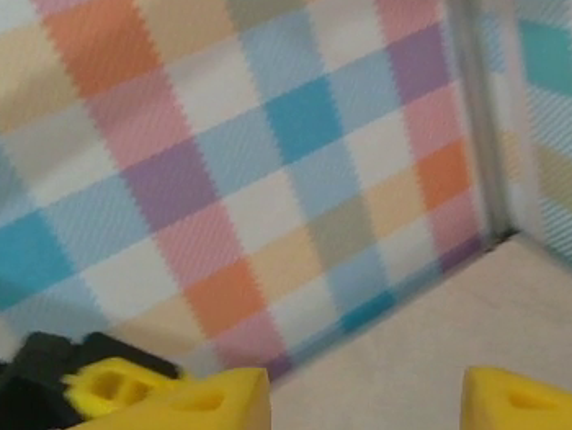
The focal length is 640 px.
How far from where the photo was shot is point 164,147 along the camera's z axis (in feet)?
2.352

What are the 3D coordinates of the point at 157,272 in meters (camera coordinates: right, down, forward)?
(-0.147, 0.065, 0.776)

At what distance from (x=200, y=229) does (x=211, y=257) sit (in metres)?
0.042

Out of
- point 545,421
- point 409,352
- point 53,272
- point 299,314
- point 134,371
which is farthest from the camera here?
point 299,314

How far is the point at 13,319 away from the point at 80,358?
53.1 cm

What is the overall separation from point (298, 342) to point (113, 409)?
0.692m

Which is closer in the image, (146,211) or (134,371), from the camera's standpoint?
(134,371)

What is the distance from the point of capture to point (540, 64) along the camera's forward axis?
725 mm

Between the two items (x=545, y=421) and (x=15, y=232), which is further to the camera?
(x=15, y=232)

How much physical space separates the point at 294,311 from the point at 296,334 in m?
0.039

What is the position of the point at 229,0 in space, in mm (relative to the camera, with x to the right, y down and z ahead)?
(-59, -228, 677)

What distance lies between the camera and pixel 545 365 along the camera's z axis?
28.96 inches

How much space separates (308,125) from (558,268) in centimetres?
39.5

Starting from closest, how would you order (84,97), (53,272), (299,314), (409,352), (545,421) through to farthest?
(545,421) < (84,97) < (53,272) < (409,352) < (299,314)

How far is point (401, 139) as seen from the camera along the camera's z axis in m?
0.845

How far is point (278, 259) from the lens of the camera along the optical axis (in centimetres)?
84.2

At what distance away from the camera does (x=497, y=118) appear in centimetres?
86.2

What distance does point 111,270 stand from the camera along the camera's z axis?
75.2cm

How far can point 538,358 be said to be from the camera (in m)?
0.747

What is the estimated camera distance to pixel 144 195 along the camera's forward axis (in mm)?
730

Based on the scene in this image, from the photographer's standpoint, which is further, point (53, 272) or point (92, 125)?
point (53, 272)

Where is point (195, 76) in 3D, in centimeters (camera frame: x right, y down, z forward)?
(-9.6, -15.1, 69.6)

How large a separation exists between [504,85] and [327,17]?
0.259 meters
